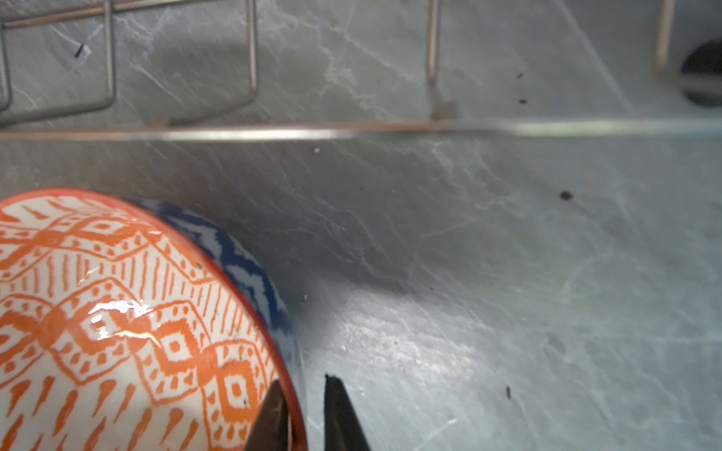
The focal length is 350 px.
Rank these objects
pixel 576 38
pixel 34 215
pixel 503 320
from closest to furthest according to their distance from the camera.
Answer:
pixel 34 215 → pixel 576 38 → pixel 503 320

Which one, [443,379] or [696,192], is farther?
[443,379]

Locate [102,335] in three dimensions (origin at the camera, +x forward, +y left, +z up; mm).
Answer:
(125, 101, -40)

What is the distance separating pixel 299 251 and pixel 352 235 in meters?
0.021

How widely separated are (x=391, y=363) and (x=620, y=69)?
0.362ft

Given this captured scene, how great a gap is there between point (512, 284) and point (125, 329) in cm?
14.3

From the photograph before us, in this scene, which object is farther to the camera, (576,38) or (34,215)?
(576,38)

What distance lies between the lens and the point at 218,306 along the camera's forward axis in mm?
130

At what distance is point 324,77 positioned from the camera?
0.113m

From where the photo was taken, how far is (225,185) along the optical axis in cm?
12.6

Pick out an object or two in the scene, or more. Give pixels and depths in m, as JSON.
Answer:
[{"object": "orange-and-white bowl", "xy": [99, 353], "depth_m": 0.125}]

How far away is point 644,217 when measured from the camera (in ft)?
0.377

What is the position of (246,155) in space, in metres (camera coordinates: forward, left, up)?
(0.123, 0.043, 0.024)

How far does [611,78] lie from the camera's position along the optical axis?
107mm

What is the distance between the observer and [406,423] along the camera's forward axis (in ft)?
0.464

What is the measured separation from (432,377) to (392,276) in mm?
38

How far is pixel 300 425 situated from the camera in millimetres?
80

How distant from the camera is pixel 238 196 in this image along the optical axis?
0.127 m
